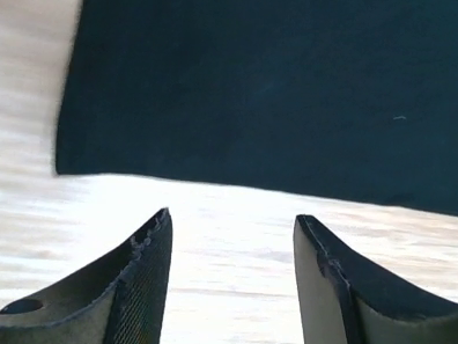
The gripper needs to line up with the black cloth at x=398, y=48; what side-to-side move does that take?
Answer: Around 0.081 m to the right.
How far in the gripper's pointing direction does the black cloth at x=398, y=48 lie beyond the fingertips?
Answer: 0.110 m.
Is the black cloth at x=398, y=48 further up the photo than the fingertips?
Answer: Yes.
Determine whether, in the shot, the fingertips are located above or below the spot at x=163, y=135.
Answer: The fingertips appear below the spot at x=163, y=135 in the shot.
